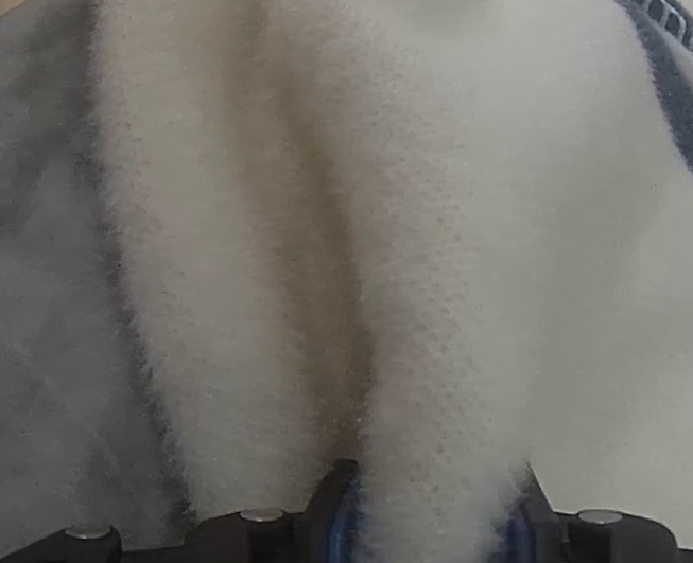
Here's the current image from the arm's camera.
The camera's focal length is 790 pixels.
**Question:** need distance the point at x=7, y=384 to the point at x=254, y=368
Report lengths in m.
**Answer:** 0.05 m

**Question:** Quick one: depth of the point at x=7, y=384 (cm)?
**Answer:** 13 cm

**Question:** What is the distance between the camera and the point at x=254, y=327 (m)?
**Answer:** 0.15 m

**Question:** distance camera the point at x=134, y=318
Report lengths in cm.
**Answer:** 16 cm

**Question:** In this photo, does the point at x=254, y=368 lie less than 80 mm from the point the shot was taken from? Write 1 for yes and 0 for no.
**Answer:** 0

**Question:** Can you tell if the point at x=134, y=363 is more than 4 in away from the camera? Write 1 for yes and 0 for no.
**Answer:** 1

